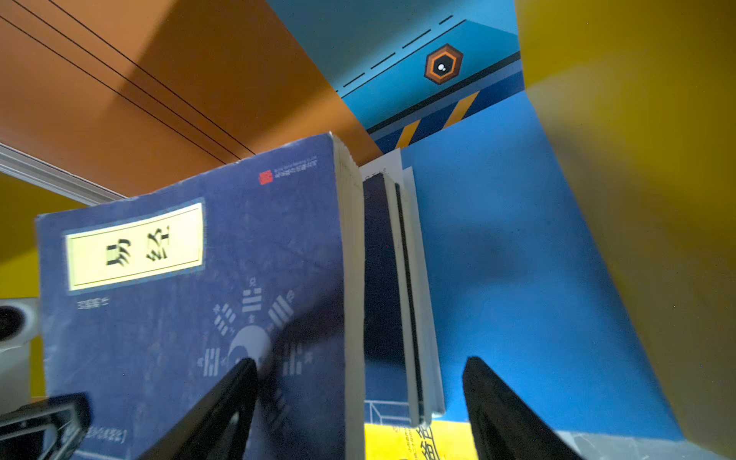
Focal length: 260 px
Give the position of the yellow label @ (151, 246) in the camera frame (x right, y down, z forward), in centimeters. -10.6, 1.1, 13.3
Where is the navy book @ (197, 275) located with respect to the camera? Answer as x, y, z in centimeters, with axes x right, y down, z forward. -7.6, 2.3, 12.2
